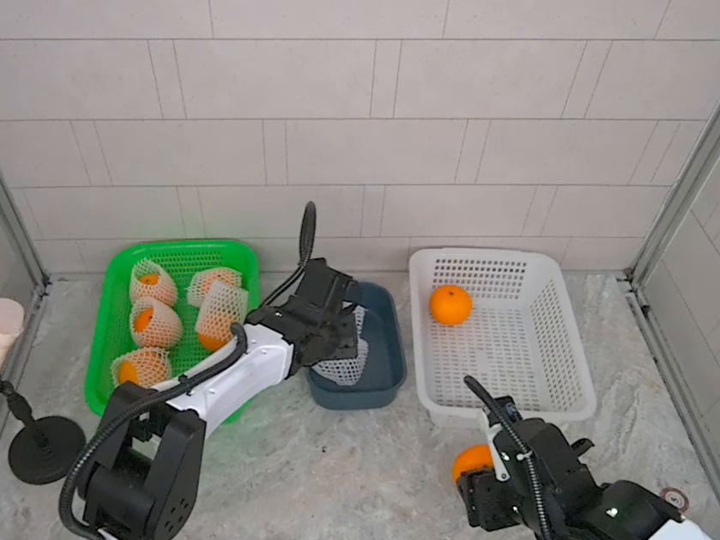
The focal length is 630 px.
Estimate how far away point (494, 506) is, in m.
0.726
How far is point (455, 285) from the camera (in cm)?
116.4
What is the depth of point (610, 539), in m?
0.547
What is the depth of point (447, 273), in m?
1.149
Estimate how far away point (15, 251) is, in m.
1.186
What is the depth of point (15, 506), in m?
0.915
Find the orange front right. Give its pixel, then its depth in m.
(450, 305), 1.122 m
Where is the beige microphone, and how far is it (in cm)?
(1, 319), 76.3 cm
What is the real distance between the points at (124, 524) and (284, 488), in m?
0.405
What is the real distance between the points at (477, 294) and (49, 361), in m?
0.770
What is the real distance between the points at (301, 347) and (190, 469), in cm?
21.7
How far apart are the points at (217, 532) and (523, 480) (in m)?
0.460
